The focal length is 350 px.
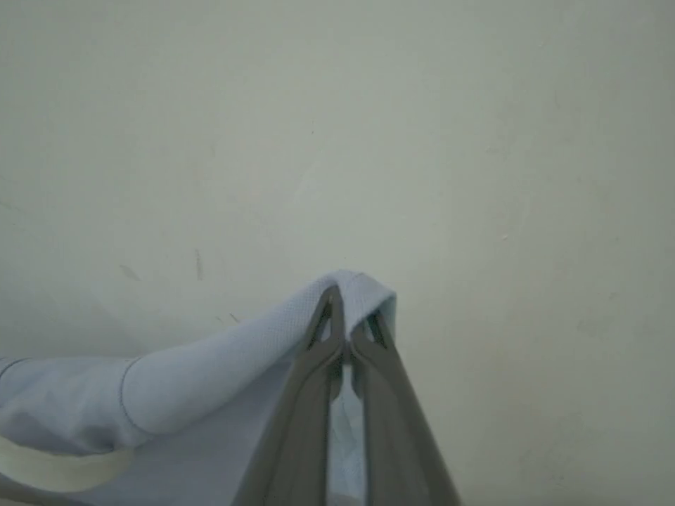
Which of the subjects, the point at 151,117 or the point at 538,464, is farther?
the point at 538,464

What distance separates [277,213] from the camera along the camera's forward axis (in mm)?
218

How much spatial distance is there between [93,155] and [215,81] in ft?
0.328

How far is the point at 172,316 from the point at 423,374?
198 mm

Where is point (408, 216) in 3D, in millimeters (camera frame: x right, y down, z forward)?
(41, -21, 202)

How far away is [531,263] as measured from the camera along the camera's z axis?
0.198m

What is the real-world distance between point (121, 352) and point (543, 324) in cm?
33.4

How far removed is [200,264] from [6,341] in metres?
0.251

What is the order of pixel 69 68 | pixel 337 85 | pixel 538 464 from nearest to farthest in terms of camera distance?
pixel 337 85
pixel 69 68
pixel 538 464

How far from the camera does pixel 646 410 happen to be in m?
0.221

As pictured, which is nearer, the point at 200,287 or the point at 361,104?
the point at 361,104

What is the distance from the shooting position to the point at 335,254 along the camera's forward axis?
221 millimetres

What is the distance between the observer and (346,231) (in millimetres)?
214

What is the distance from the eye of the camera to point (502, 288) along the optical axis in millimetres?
207

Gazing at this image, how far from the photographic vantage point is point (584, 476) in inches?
10.12

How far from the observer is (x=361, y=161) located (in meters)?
0.195

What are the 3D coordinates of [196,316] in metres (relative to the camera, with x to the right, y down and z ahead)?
(-0.108, 0.049, 0.267)

